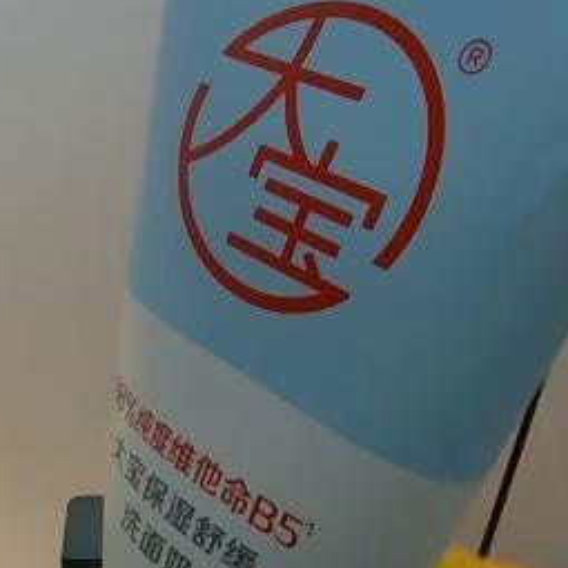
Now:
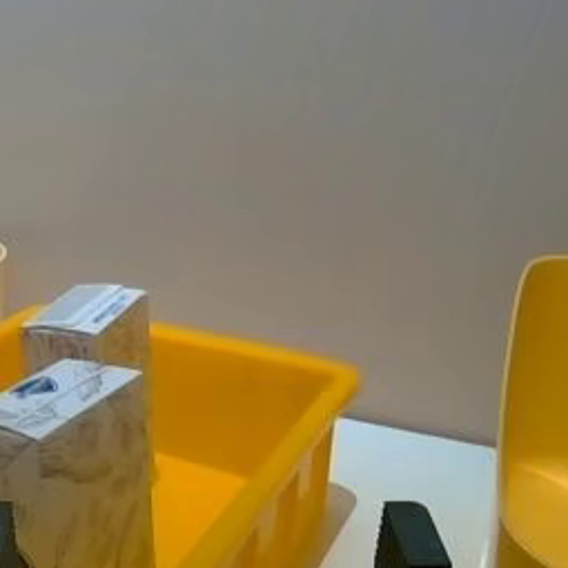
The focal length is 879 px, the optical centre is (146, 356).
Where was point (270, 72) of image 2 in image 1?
out of view
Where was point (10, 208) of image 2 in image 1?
out of view
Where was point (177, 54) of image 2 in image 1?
out of view
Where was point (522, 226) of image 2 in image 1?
hidden
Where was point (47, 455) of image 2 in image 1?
out of view
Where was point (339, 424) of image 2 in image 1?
out of view
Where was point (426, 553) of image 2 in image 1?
on the gripper
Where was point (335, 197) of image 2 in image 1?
[12, 384]
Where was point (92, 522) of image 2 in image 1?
out of view
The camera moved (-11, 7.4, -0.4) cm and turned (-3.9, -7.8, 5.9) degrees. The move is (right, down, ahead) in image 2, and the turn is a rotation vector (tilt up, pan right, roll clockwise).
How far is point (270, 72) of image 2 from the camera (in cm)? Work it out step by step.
Same point in image 1: out of view, so can't triangulate
Estimated depth ≈ 46.7 cm
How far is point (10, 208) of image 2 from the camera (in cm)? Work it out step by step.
Same point in image 1: out of view, so can't triangulate
Estimated depth ≈ 56.6 cm
